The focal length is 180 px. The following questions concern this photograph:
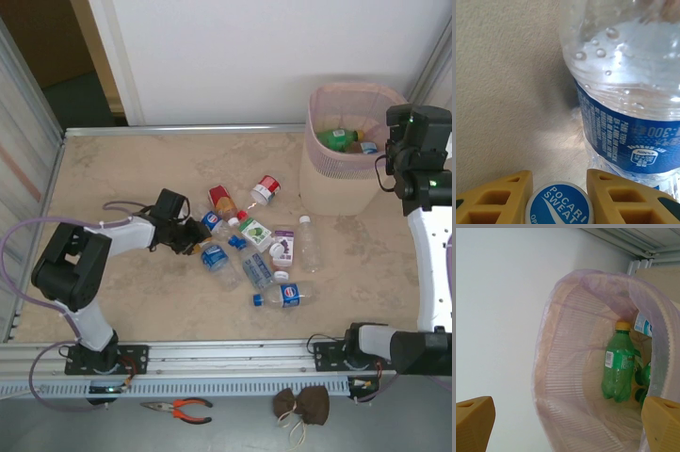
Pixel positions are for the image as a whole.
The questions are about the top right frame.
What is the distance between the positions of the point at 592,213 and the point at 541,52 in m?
0.068

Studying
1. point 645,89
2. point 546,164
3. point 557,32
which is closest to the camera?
point 645,89

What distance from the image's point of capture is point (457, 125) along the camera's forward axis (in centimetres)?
6.6

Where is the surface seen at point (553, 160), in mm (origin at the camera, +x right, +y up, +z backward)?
(-9, -30, -114)

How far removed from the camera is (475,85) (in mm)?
64

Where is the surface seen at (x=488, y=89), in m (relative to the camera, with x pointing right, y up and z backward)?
(-0.031, 0.009, -0.068)

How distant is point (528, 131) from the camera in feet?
0.296

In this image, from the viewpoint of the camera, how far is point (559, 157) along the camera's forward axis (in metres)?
0.117

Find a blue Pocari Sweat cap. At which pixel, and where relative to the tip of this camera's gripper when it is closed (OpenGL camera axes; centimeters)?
[559, 207], offset (0.2, -0.3, 2.4)

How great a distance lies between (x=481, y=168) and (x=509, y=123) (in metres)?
0.024

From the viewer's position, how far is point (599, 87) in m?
0.061

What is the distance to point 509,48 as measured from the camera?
67mm

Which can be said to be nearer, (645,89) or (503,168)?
(645,89)

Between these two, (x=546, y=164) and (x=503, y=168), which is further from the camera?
(x=546, y=164)

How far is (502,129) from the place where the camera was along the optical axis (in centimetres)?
8.0

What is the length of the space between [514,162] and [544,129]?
0.023 m

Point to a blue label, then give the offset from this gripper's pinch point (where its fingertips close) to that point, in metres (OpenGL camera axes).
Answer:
(638, 143), offset (0.030, 0.022, 0.029)

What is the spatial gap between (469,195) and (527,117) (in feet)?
0.129

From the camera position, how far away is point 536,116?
3.54 inches
